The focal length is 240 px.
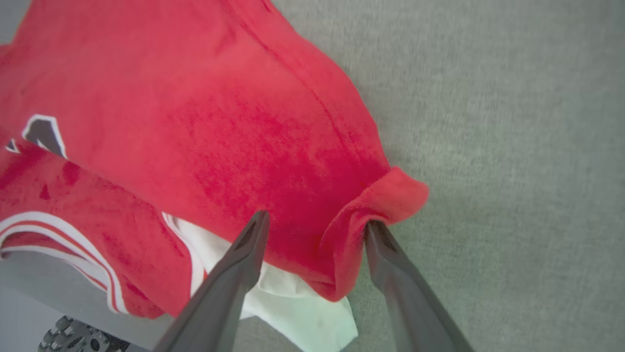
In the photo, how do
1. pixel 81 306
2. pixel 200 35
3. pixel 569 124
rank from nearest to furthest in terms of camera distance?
pixel 569 124 < pixel 200 35 < pixel 81 306

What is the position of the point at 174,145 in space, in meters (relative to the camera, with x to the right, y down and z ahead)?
(-0.086, -0.019, 0.152)

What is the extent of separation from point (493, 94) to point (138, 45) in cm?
22.2

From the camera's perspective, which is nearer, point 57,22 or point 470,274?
point 470,274

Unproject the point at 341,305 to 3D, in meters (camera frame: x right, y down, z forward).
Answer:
(0.016, 0.072, 0.136)

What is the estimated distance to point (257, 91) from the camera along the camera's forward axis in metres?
0.141

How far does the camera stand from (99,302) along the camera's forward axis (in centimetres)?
19.4

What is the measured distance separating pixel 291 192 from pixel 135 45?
151 mm

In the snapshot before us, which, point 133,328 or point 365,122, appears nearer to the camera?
point 365,122

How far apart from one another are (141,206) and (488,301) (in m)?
0.223

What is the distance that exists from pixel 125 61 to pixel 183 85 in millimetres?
56

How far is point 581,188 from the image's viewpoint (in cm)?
11.6

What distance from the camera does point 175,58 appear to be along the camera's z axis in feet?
0.510

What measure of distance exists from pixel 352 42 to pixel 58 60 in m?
0.224

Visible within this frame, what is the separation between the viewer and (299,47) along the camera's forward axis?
5.41 inches

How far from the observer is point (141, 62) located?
0.161 metres

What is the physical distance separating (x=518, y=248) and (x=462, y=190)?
40mm

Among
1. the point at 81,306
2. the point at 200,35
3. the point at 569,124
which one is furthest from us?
the point at 81,306

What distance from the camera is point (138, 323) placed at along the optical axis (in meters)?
0.187

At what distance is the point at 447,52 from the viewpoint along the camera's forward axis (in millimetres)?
127

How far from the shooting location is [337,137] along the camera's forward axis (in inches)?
5.28

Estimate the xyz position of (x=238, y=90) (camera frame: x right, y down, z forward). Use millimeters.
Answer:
(-44, -51, 143)

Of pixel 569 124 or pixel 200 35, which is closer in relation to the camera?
pixel 569 124
